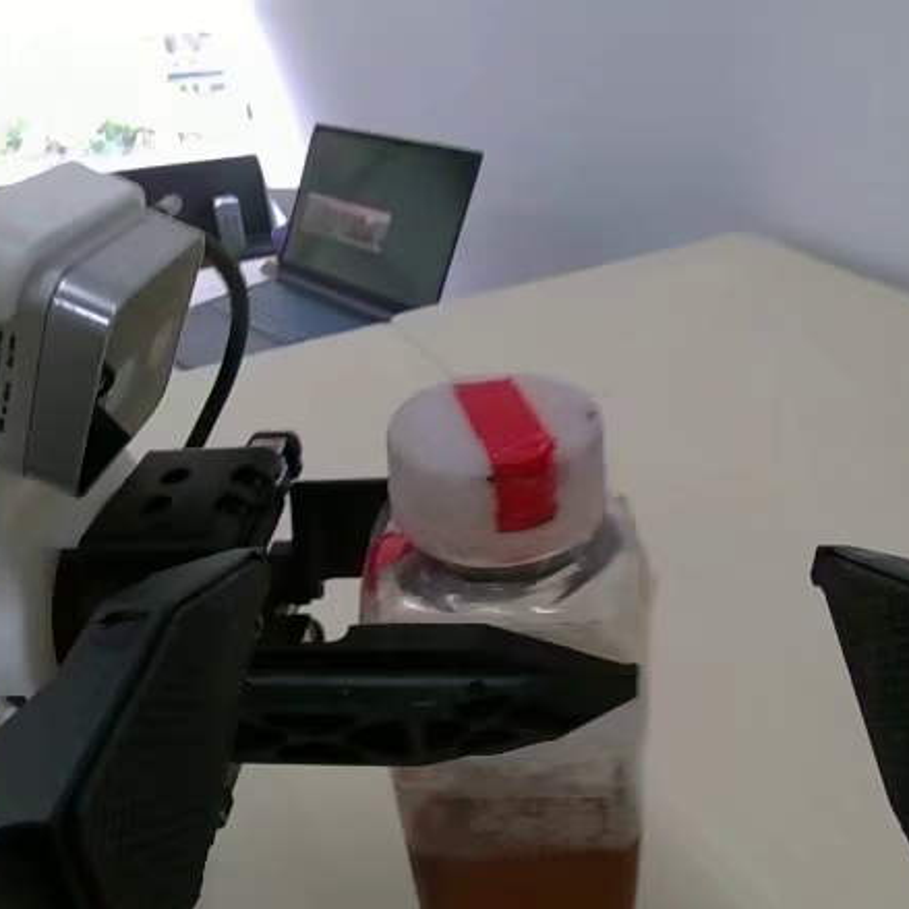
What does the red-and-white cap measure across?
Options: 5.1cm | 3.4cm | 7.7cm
3.4cm

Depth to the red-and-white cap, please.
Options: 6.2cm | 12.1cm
12.1cm

